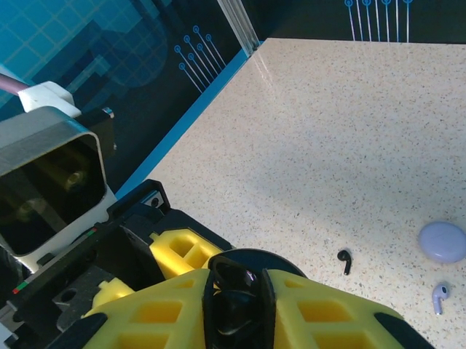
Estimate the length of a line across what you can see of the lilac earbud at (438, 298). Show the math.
Physical size ≈ 3.1 cm
Opposite edges: (434, 310), (444, 284)
Size in pixels = sqrt((444 - 434)^2 + (310 - 284)^2) = 28 px
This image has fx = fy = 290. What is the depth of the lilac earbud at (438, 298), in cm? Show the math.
Distance = focal length * physical size / size in pixels = 290 * 3.1 / 28 = 32.1 cm
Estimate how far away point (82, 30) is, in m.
0.577
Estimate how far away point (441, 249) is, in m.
0.325
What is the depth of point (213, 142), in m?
0.653
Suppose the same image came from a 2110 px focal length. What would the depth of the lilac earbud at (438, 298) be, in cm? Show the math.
Distance = focal length * physical size / size in pixels = 2110 * 3.1 / 28 = 233.6 cm
